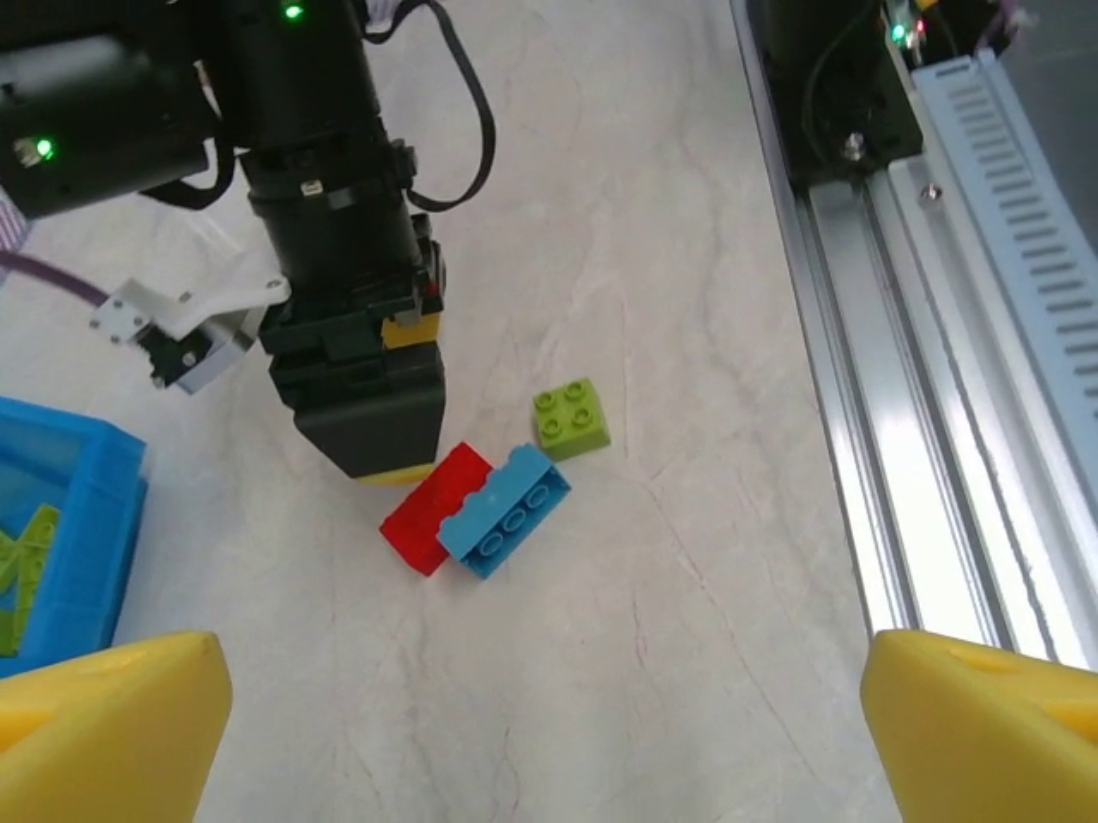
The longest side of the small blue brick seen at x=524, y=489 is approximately 6 cm.
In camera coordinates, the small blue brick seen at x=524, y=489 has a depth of 32 cm.
